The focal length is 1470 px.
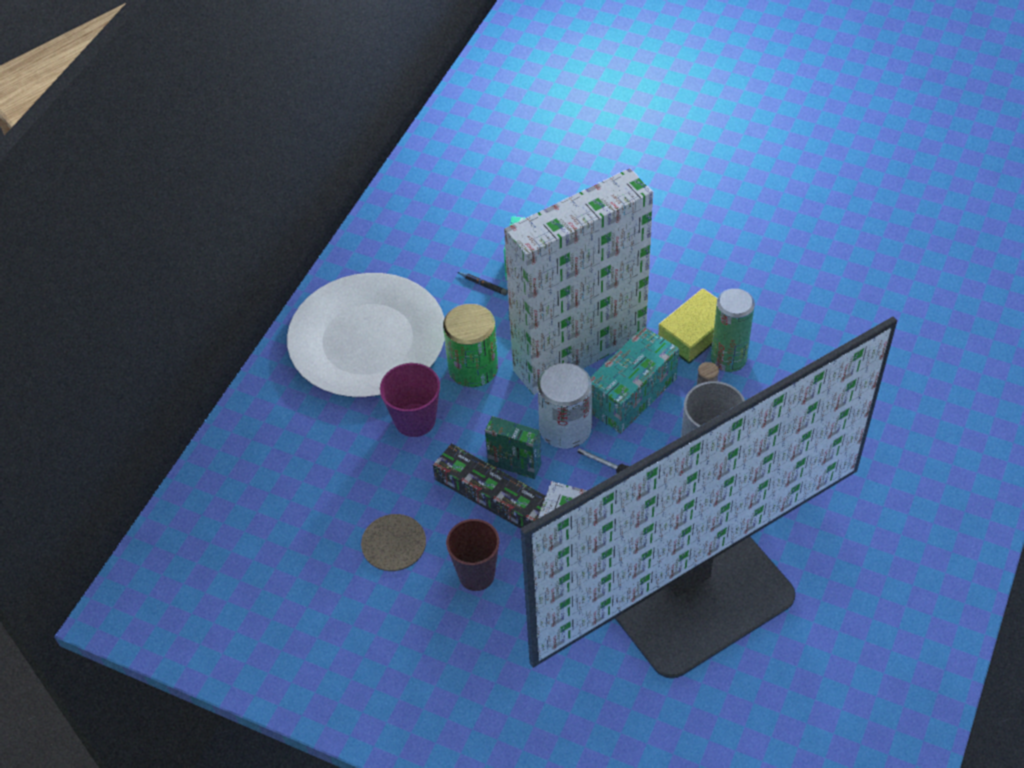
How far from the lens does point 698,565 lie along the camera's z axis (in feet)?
6.108

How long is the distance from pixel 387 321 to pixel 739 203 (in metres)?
0.599

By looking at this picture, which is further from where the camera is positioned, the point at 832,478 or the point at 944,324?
the point at 944,324

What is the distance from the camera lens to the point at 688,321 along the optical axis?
2.159m

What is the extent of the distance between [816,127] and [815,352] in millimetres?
478

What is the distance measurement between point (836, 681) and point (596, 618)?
0.323 metres

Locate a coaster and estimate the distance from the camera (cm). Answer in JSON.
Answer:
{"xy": [393, 542], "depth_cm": 199.5}

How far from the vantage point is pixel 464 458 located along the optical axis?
2031 mm

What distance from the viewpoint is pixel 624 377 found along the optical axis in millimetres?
2062

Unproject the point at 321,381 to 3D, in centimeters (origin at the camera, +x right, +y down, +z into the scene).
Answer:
(-27.9, -0.4, 215.1)

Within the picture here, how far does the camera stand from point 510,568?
6.458ft

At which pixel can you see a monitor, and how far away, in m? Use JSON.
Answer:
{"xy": [701, 519], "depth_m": 1.768}

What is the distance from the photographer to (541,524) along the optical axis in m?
1.547

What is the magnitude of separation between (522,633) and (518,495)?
191 mm

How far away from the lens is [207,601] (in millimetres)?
1957

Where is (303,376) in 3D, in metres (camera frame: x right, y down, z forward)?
(-0.306, -0.011, 2.155)

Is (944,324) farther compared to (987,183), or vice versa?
(987,183)

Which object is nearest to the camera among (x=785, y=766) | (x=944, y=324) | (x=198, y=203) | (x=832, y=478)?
(x=785, y=766)

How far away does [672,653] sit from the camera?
187.3cm
